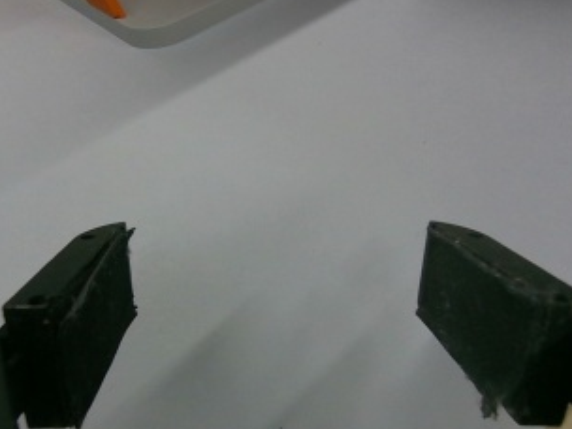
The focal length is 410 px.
**The spot at pixel x=47, y=27 is it farther from camera than the spot at pixel x=428, y=320?
(A) No
(B) Yes**
B

**how far away is the spot at pixel x=64, y=66 from the camera in this shot
(A) 209.6 cm
(B) 47.6 cm
(C) 22.7 cm
(D) 99.9 cm**
C

**Where along the depth axis is the spot at pixel x=401, y=17, counting from the camera?
(A) 25.4 cm
(B) 47.4 cm**
A

**Which of the spot at pixel x=222, y=253 and the spot at pixel x=181, y=79 is at the greater distance from the camera?
(A) the spot at pixel x=222, y=253
(B) the spot at pixel x=181, y=79**
B

**What's the as-the-crow-flies distance from the spot at pixel x=47, y=27 to the spot at pixel x=15, y=221?
(A) 17.5 cm
(B) 33.6 cm**
A

**How far does the camera sit from the spot at pixel x=15, y=221?
(A) 28.1 cm
(B) 4.5 cm
(C) 8.3 cm
(D) 15.3 cm**
D

